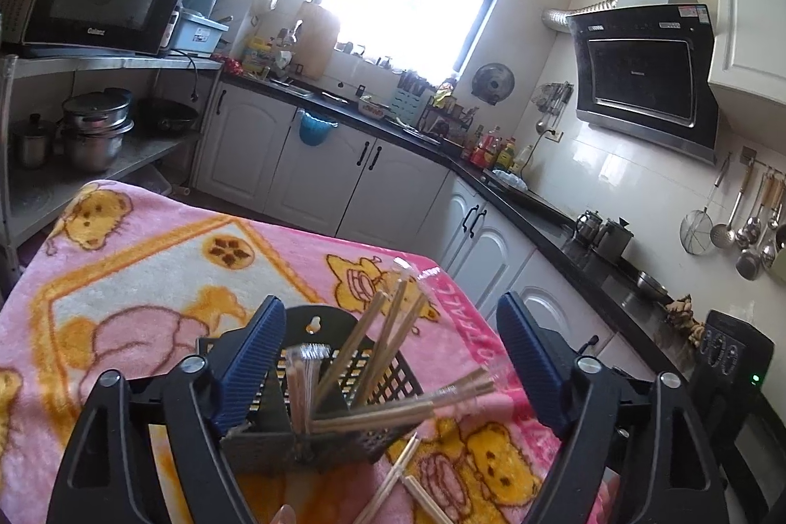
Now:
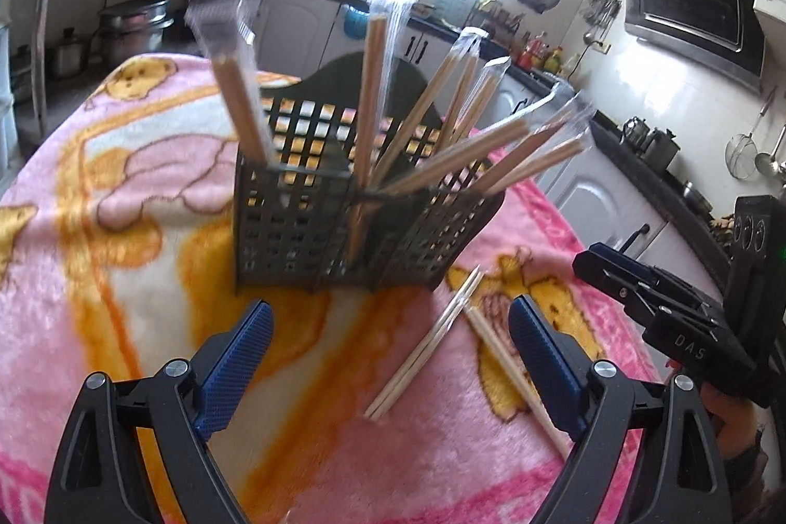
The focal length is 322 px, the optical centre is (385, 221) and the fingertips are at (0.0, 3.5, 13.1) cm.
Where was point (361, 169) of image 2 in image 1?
[299, 420]
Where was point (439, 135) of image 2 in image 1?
[372, 353]
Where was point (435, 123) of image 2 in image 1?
[367, 345]
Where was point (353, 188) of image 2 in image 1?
[295, 437]
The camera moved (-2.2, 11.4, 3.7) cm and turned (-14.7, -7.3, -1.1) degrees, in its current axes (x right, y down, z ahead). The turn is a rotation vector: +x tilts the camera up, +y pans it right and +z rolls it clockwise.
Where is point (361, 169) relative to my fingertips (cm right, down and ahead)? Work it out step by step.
In image 1: (299, 420)
Lens distortion: too large to triangulate
Depth by eye ≈ 17.0 cm
Right of the camera = (x - centre x) × depth / focal length = (361 - 385) × 17.0 / 322 = -1.3 cm
Down from the camera = (y - centre y) × depth / focal length = (169 - 221) × 17.0 / 322 = -2.7 cm
Offset = (right, down, depth) - fingertips = (-1.3, -2.7, 17.0) - (0.0, 3.5, 13.1) = (-1.3, -6.2, 3.9) cm
Between the fingers? no
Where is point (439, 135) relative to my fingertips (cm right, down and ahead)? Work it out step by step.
In image 1: (372, 353)
Lens distortion: too large to triangulate
Depth by eye ≈ 24.5 cm
Right of the camera ≈ 4.3 cm
Down from the camera ≈ -6.7 cm
Offset = (right, down, depth) - fingertips = (4.3, -6.7, 24.5) - (0.0, 3.5, 13.1) = (4.3, -10.2, 11.4) cm
Between the fingers? no
